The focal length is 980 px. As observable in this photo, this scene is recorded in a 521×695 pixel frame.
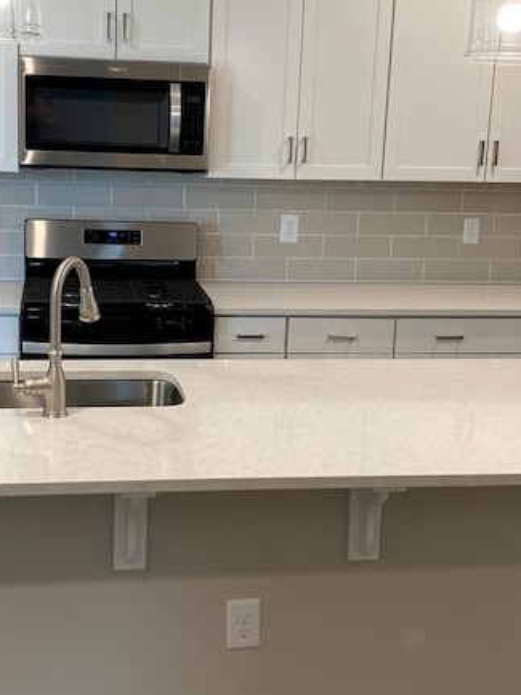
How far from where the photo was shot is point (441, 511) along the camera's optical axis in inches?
90.2

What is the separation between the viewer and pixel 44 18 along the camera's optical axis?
138 inches

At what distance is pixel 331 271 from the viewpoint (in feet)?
14.0

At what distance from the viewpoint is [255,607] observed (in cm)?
223

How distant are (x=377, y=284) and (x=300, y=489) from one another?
241 cm

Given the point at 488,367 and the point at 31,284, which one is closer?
the point at 488,367

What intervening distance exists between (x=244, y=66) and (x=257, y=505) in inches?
82.0

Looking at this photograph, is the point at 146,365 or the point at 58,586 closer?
the point at 58,586

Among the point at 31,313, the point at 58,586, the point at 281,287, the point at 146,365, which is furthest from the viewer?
the point at 281,287

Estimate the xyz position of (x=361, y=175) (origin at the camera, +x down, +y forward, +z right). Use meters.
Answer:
(-0.69, 3.91, 0.40)

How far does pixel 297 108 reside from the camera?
3.79 metres

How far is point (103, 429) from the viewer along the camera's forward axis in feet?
6.78

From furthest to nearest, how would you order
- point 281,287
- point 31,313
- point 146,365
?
point 281,287
point 31,313
point 146,365

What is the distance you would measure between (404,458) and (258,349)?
1.75m

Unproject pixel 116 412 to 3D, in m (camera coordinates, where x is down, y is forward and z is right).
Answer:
(0.15, 2.21, -0.33)

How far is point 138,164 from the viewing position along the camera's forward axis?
3.64 m

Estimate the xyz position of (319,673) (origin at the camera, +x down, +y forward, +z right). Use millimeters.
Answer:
(755, 2297, 135)

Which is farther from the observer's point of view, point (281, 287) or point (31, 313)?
point (281, 287)

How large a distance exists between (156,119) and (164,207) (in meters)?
0.49

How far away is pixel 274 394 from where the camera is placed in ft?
7.80

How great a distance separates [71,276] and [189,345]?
0.61 meters

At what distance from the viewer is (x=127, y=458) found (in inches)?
74.3

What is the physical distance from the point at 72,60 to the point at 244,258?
1.12 m
